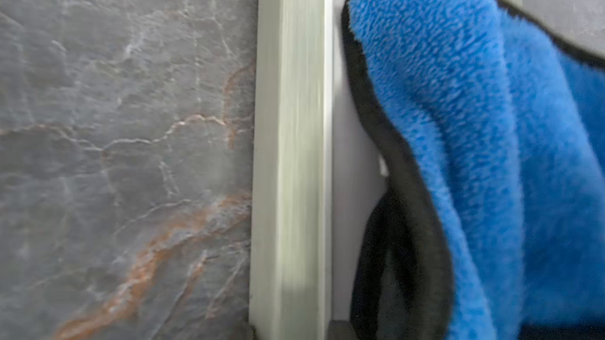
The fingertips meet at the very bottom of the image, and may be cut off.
Prompt: What is the fingertip distance to the pale side bar near (x=287, y=139)? Report lengths in cm. No need to be exact. Format: JSON
Response: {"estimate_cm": 6}

Prompt: Do you know how far the fingertips are from the cloth near (x=473, y=139)? Report lengths in cm. No need to be exact. Format: JSON
Response: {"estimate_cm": 8}

